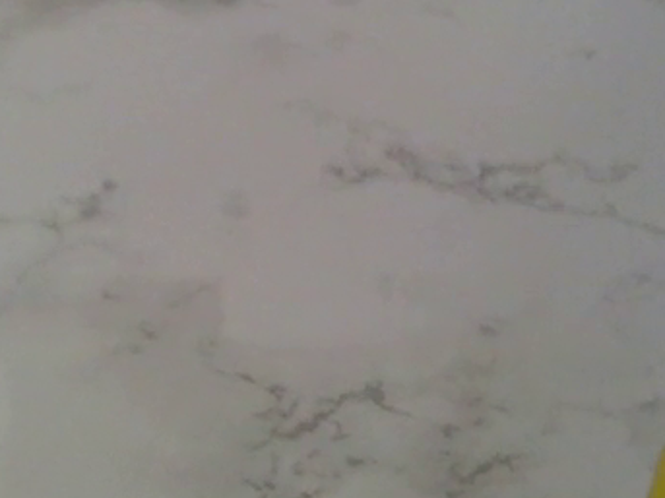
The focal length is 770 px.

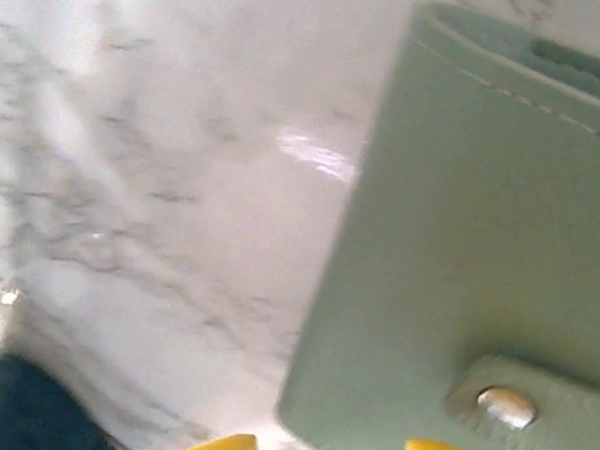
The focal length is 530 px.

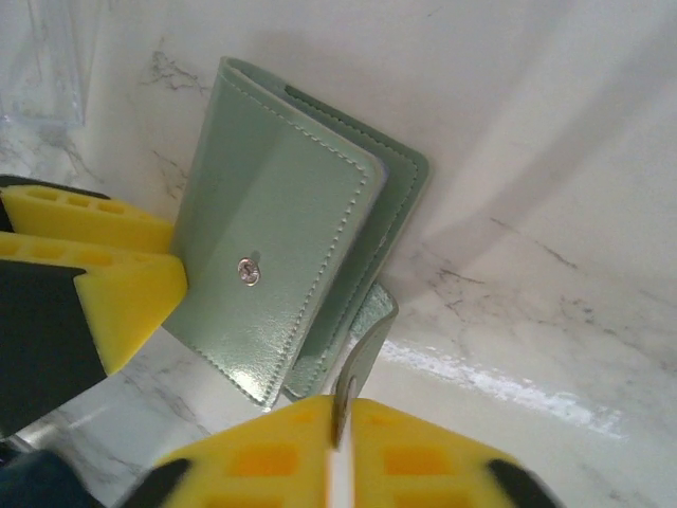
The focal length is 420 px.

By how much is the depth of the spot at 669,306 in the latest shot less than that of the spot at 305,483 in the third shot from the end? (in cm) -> 7.8 centimeters
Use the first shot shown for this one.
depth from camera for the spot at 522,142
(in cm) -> 24.4 centimeters
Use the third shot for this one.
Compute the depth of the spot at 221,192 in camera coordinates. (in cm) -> 13.1 centimeters
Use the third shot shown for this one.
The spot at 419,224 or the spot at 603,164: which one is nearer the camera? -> the spot at 603,164
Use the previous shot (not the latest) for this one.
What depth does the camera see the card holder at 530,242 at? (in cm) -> 8.2 centimeters
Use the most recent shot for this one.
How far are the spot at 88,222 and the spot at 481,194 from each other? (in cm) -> 14.2 centimeters
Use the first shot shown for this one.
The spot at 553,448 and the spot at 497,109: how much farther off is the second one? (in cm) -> 6.0 centimeters
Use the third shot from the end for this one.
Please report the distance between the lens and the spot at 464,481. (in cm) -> 18.3 centimeters
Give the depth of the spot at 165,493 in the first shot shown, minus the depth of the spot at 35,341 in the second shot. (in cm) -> -5.9 centimeters
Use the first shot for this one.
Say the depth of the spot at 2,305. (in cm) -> 18.7 centimeters
